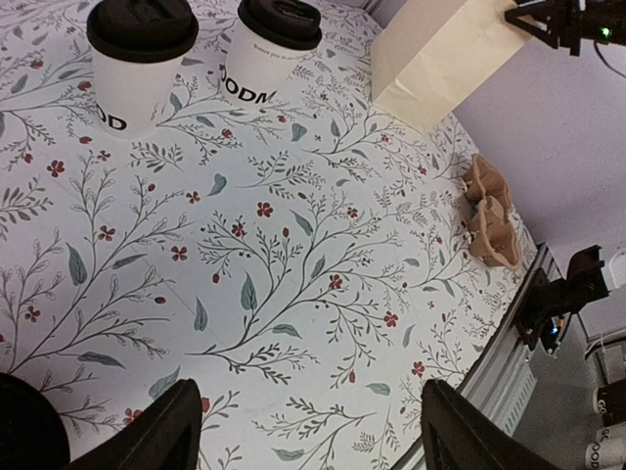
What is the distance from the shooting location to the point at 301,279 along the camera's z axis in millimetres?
300

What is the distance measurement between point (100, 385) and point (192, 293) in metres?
0.10

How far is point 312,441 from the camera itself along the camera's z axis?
9.31 inches

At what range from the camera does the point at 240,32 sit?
273 mm

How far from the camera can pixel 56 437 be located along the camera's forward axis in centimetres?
13.4

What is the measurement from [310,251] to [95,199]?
0.659 feet

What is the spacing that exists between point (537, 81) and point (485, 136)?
0.18 m

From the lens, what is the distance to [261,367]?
24.7 centimetres

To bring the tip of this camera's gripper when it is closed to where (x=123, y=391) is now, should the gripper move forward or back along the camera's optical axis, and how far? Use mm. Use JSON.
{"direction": "forward", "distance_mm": 96}

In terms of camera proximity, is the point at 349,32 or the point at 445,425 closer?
the point at 445,425

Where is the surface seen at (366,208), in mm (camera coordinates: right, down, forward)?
(64, -25, 380)

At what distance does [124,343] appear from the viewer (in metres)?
0.20

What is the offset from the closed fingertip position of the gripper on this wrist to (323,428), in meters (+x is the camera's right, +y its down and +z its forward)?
(0.010, 0.114, 0.152)

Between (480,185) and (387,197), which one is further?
(480,185)

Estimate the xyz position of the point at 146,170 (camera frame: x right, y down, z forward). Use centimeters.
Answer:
(-14.5, -5.2, 26.8)

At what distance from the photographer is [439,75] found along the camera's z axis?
0.43 meters

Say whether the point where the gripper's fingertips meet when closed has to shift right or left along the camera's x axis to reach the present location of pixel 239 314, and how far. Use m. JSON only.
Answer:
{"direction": "left", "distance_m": 0.057}

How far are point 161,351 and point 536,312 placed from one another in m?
0.55

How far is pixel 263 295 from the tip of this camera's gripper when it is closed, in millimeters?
186

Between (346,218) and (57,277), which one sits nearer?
(57,277)

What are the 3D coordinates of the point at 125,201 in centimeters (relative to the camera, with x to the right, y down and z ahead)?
(-15.4, -2.4, 24.8)

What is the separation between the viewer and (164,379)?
0.682 feet

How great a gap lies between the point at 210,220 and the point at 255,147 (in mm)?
103

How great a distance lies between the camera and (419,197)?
0.44m

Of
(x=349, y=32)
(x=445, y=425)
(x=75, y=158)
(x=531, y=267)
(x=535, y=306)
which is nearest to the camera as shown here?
(x=445, y=425)

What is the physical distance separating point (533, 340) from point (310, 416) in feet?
1.36

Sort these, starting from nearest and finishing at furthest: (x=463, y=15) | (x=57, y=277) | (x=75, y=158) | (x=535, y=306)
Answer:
(x=57, y=277), (x=75, y=158), (x=463, y=15), (x=535, y=306)
